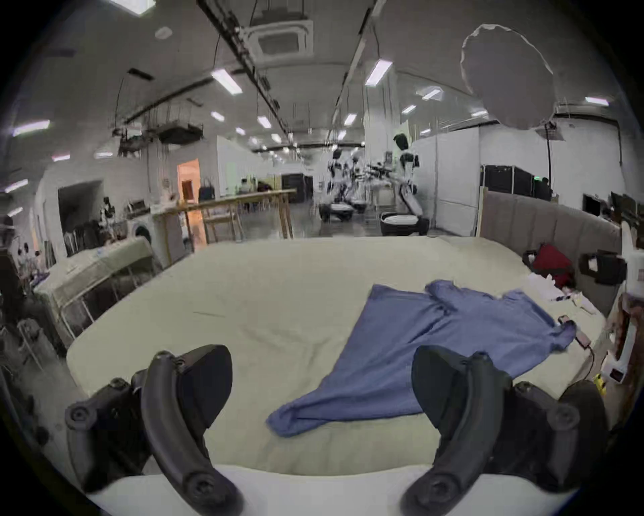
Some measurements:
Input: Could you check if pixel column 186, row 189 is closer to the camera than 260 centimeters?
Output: No.
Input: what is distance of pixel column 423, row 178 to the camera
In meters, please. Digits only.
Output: 3.262
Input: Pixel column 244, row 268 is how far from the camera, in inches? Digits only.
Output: 31.9
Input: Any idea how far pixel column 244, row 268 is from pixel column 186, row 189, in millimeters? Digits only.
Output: 7695
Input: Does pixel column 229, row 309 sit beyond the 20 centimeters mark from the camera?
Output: Yes.
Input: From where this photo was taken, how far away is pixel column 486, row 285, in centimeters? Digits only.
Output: 54.2
